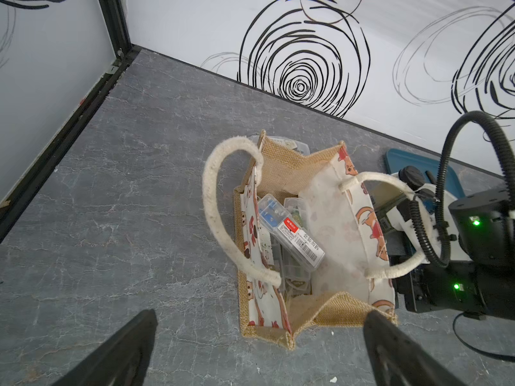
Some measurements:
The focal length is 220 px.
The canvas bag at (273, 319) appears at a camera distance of 221 millimeters.
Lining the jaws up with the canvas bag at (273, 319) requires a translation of 14 millimeters right and 118 millimeters down.
